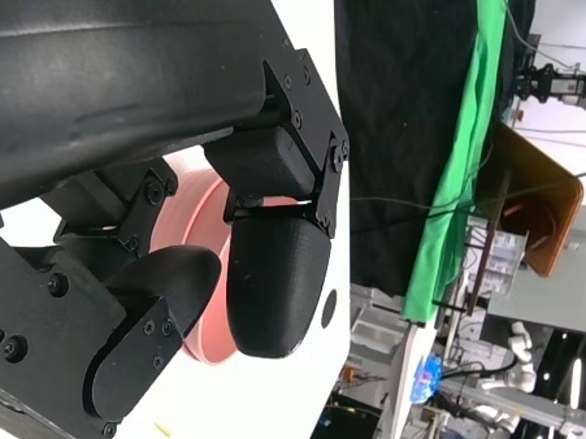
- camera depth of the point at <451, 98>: 0.86 meters
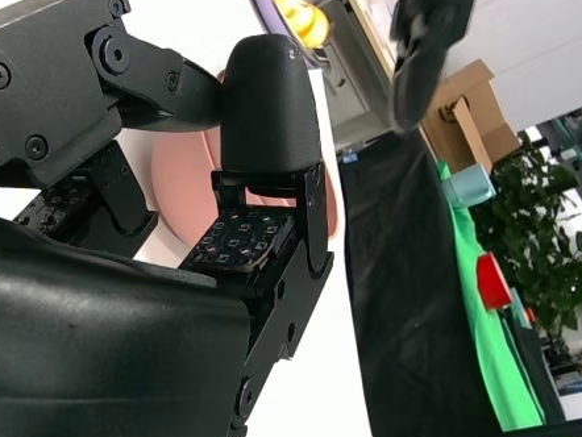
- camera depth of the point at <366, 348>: 0.88 meters
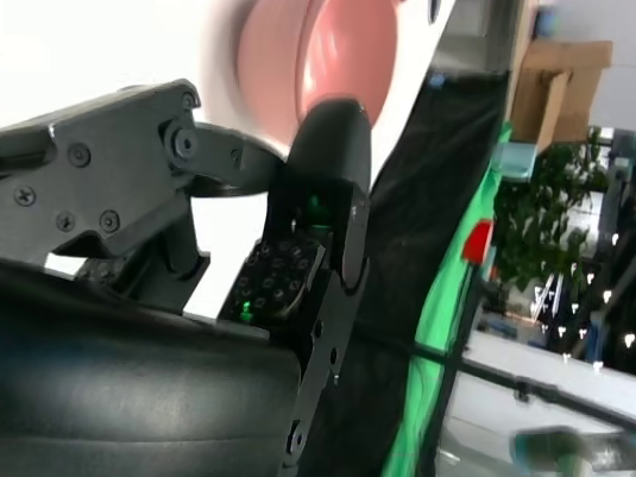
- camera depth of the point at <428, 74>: 1.09 meters
